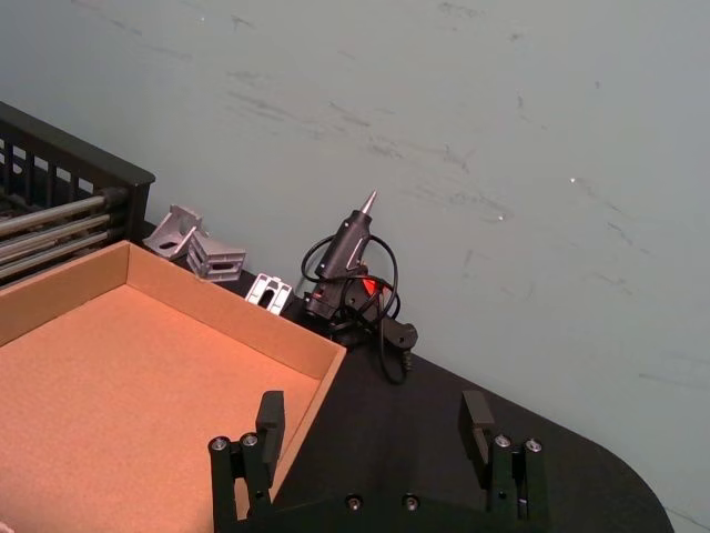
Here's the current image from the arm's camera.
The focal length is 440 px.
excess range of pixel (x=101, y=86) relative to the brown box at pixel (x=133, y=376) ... 15 centimetres
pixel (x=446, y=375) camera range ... 42 centimetres
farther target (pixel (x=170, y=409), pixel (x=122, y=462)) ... pixel (x=170, y=409)
